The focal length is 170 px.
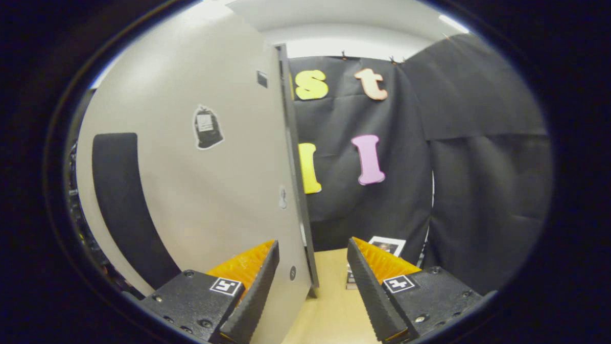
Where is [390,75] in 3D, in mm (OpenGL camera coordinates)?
(560, 748, -812)

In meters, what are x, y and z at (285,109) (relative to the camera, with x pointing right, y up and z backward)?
(-0.047, 0.167, -0.360)

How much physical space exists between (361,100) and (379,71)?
34.3 cm

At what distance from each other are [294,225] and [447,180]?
878 millimetres

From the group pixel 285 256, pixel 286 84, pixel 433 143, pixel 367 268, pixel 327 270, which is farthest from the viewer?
pixel 433 143

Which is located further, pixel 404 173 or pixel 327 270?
pixel 404 173

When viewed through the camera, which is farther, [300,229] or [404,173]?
[404,173]

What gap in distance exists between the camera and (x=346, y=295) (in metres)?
0.409

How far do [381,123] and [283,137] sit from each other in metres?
0.714

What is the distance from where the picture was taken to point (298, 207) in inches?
14.97

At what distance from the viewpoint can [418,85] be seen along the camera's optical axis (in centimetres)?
71.0

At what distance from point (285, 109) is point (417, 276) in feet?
1.309

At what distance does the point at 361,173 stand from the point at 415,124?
498mm

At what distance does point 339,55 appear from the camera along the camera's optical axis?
867mm

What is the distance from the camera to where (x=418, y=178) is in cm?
78.7

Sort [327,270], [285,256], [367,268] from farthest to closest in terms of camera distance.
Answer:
1. [327,270]
2. [285,256]
3. [367,268]

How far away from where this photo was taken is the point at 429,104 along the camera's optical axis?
68.0 cm

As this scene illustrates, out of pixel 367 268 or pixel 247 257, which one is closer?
pixel 367 268

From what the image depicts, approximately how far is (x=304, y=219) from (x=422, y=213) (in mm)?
832

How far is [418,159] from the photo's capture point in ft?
2.581

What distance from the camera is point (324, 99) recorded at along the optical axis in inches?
34.87

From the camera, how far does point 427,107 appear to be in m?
0.703

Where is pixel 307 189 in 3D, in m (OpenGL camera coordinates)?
(0.009, -0.105, -0.848)
